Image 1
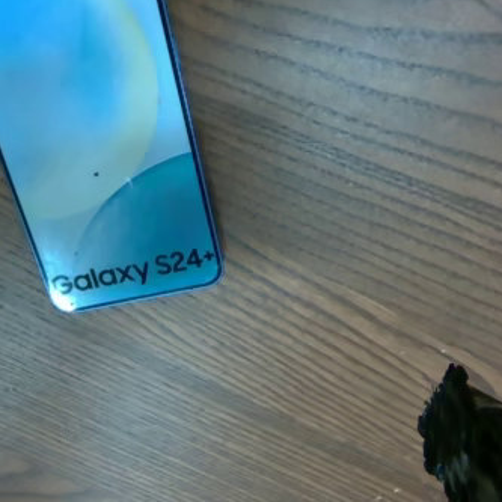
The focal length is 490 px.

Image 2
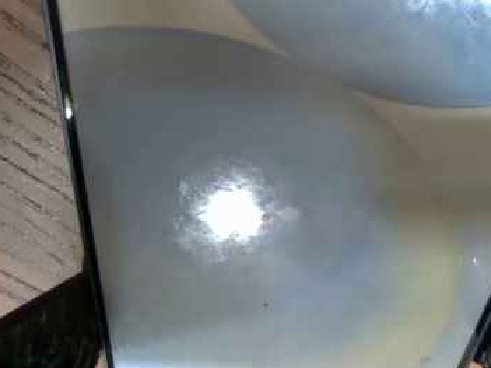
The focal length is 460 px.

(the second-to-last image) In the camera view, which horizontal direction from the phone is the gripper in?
Right
